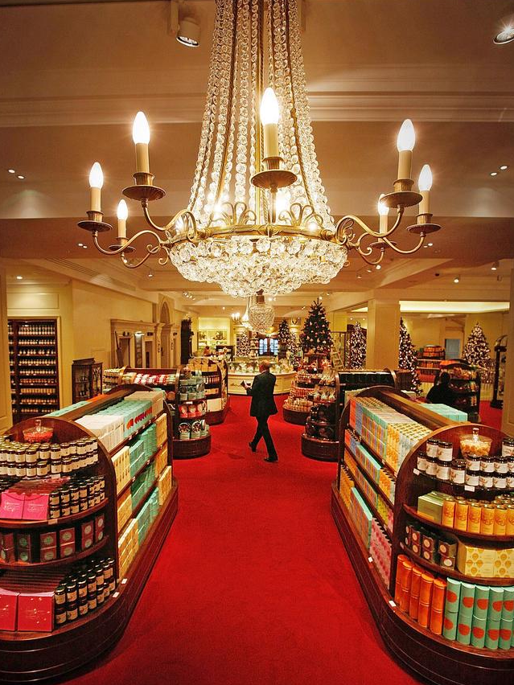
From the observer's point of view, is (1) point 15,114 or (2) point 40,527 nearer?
(2) point 40,527

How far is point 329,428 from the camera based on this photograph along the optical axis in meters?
6.61

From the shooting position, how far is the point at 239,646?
2546 mm

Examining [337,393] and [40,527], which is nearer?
[40,527]

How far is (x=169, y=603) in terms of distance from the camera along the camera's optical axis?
295 cm

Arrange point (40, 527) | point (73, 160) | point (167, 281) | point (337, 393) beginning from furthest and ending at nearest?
point (167, 281) → point (337, 393) → point (73, 160) → point (40, 527)

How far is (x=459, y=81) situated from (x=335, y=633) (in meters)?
4.60

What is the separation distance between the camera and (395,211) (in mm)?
4765

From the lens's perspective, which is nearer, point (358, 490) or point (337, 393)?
point (358, 490)

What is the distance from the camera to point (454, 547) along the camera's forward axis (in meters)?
2.29

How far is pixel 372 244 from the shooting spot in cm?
232

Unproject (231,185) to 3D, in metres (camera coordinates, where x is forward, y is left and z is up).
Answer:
(4.52, 0.33, 2.00)

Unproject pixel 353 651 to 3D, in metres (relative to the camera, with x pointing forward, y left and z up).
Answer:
(2.51, -0.67, -2.16)

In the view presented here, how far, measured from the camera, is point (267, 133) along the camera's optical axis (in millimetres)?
1284

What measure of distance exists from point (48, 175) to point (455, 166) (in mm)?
5016

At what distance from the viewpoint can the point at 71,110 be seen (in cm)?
334

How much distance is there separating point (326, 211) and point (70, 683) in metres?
3.34

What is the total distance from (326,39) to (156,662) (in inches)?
186

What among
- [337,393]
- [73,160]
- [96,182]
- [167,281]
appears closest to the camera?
[96,182]

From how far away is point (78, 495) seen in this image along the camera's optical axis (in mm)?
2360

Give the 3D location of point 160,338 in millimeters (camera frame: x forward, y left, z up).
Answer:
(16431, 4442, 210)

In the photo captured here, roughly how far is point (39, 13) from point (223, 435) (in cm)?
714

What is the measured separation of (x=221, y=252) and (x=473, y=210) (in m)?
4.12
